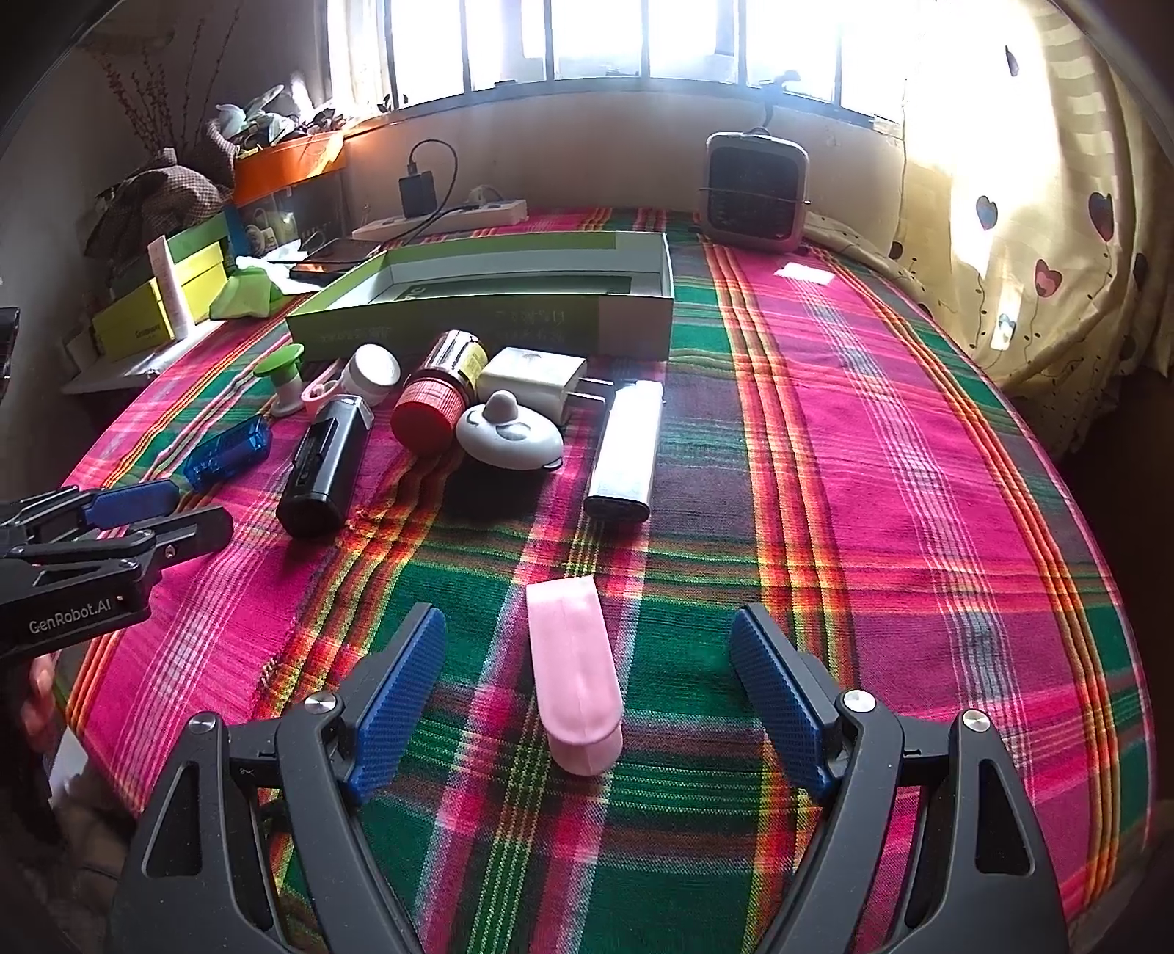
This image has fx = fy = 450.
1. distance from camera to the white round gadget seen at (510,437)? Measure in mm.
156
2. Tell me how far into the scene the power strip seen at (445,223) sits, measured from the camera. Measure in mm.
517
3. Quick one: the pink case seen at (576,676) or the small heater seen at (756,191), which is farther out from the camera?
small heater
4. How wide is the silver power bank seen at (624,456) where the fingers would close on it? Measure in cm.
2.1
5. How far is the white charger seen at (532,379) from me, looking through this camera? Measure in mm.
186
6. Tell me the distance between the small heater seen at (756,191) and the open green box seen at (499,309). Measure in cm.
35.0
